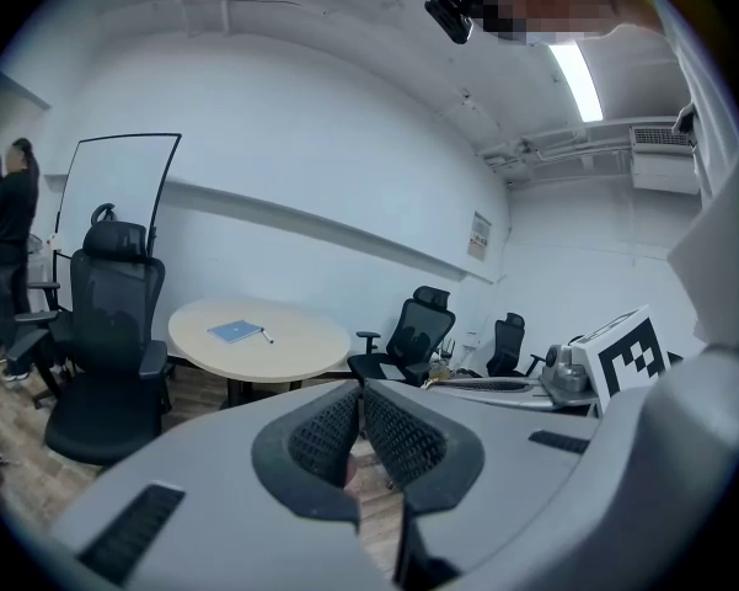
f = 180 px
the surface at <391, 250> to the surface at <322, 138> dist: 1221 mm.
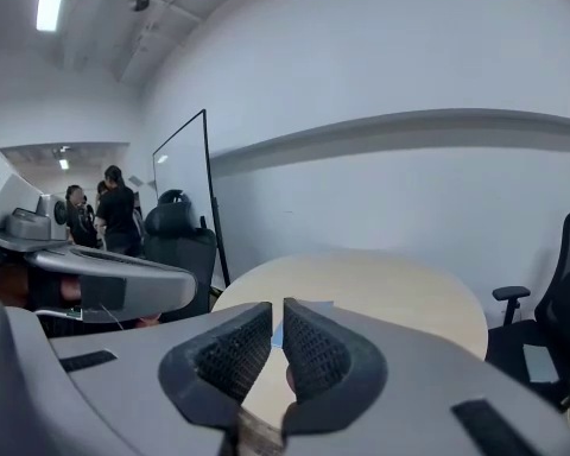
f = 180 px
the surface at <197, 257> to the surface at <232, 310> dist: 875 mm.
